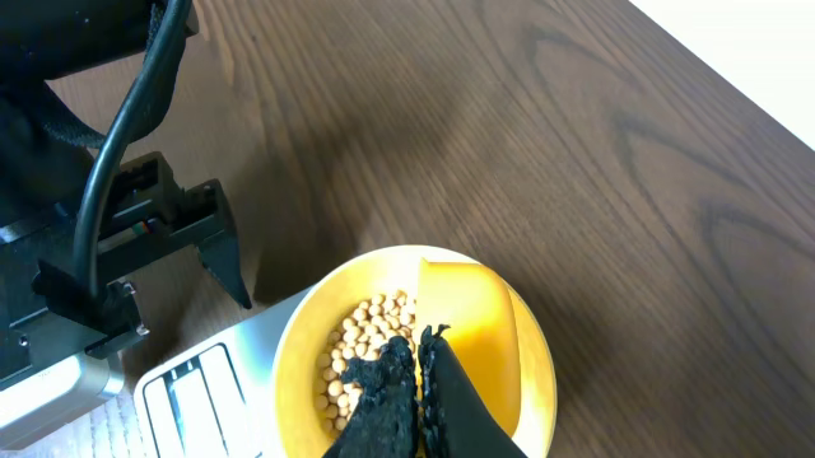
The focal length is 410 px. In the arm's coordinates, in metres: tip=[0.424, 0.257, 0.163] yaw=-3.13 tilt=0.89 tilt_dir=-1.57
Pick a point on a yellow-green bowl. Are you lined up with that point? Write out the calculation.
Yellow-green bowl: pixel (383, 271)
Spot straight below the gripper: (401, 412)
Gap right in the image ~ -0.010 m
Gap up in the image ~ 0.061 m
Image right, in the arm's axes = (cos(yaw), sin(yaw)) = (cos(-3.13), sin(-3.13)) = (-1.000, -0.012)
Image up, in the arm's axes = (-sin(yaw), cos(yaw)) = (0.012, -1.000)
Move = gap right * image right + gap up * image up = -0.010 * (-1.000, -0.012) + 0.061 * (0.012, -1.000) = (0.011, -0.061) m
New position = tip + move = (0.424, 0.257) + (0.011, -0.061) = (0.435, 0.196) m
Distance to move = sqrt(0.011**2 + (-0.061)**2) = 0.062 m
Lined up (within 0.02 m)? 0.062 >= 0.02, so no
